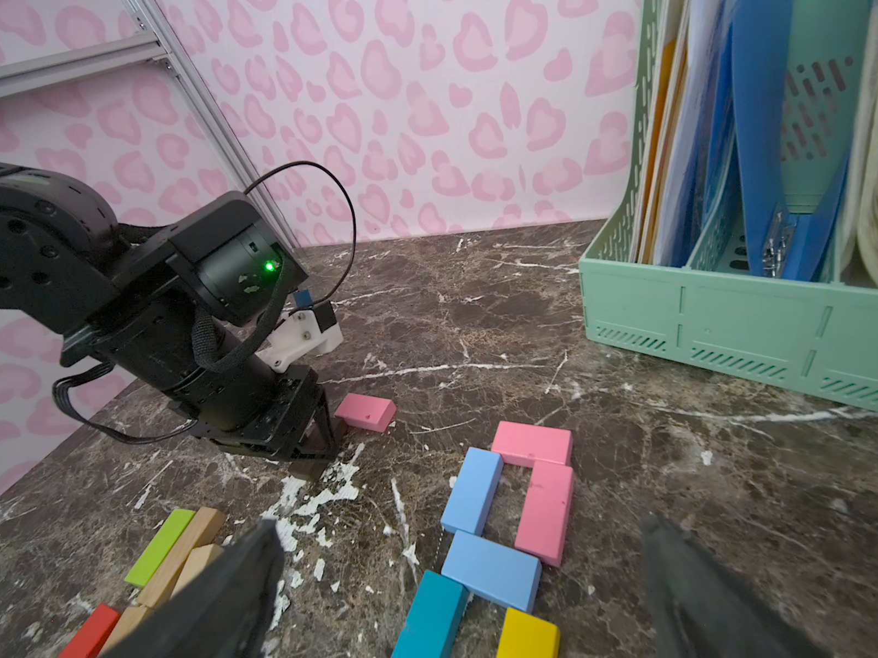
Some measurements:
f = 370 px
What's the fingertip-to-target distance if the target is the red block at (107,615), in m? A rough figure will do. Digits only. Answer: 0.39
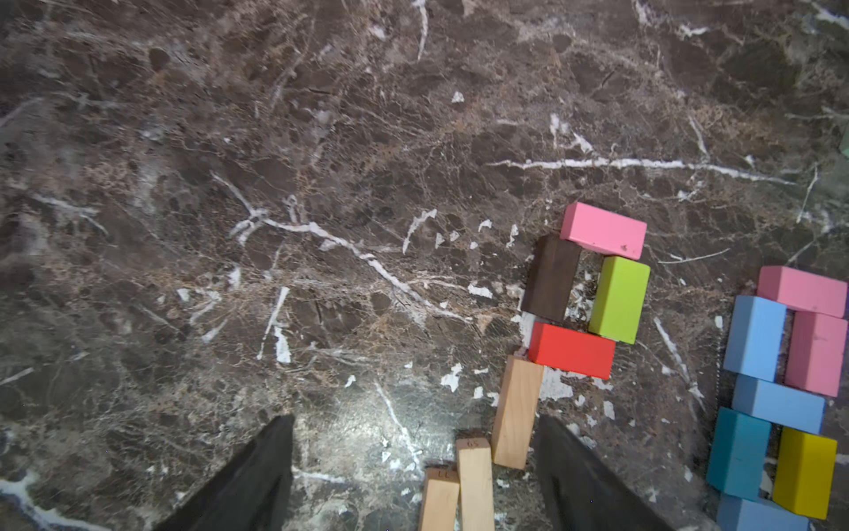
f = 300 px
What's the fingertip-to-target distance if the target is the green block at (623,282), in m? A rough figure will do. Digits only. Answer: 0.22
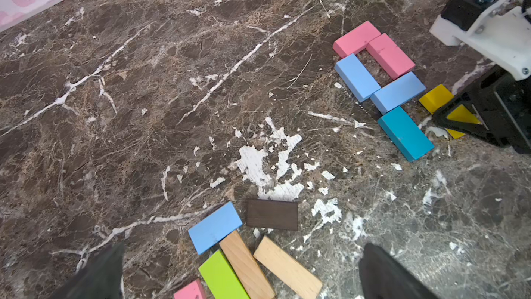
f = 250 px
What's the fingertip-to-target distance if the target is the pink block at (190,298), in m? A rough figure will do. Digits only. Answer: 0.23
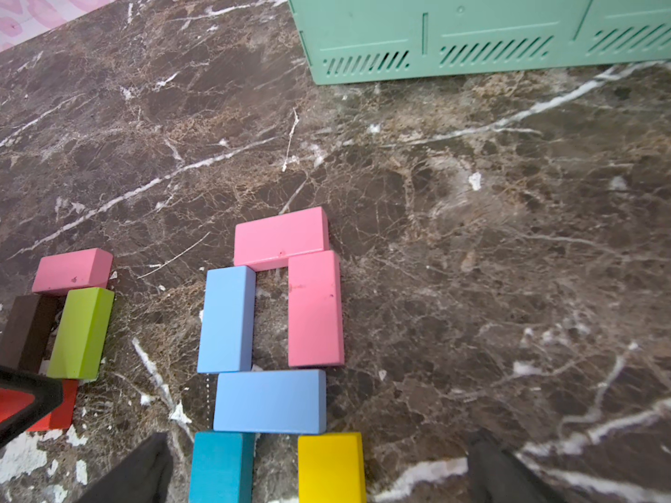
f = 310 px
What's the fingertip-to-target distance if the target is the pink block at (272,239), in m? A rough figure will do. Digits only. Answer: 0.13
